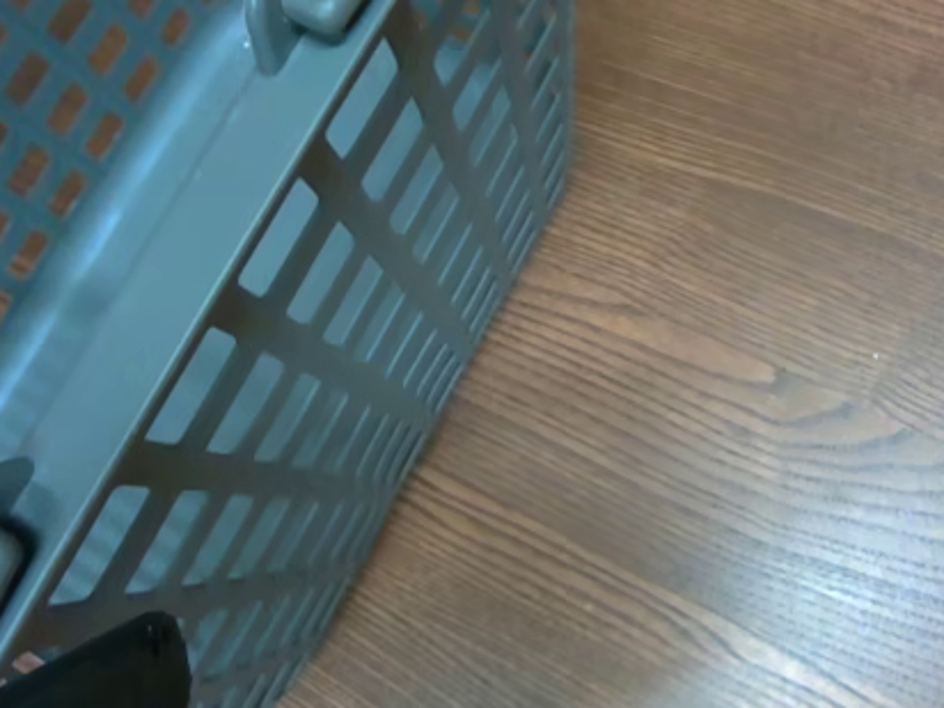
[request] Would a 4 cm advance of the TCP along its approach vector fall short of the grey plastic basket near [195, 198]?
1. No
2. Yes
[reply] 2. Yes
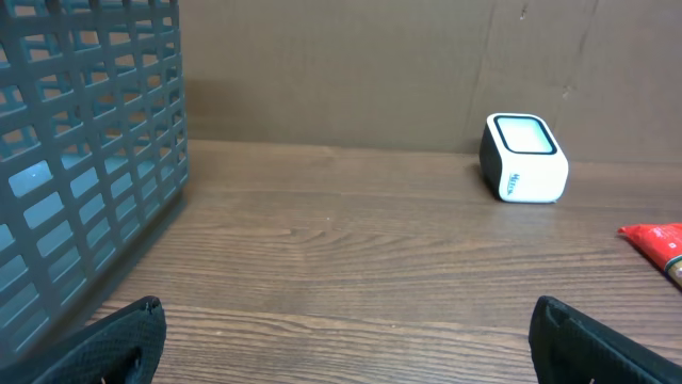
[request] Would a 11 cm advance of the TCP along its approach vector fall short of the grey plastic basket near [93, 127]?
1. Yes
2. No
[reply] 1. Yes
